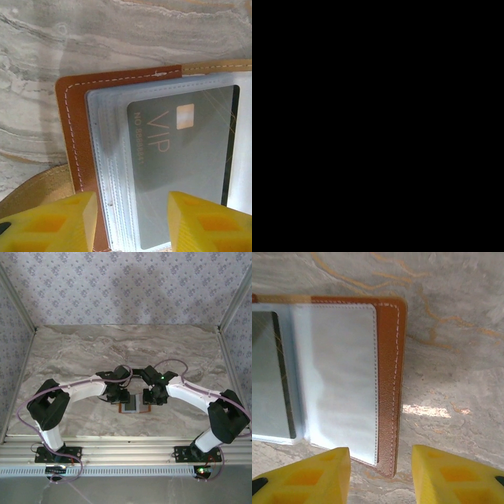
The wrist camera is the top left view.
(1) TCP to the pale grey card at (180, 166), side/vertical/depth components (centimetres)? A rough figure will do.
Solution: 2 centimeters right, then 1 centimeter up, then 1 centimeter forward.
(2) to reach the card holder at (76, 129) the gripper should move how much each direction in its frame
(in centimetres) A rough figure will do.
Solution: 2 centimeters left, then 3 centimeters up, then 1 centimeter forward.
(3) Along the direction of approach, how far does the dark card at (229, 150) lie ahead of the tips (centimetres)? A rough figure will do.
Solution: 2 centimeters.
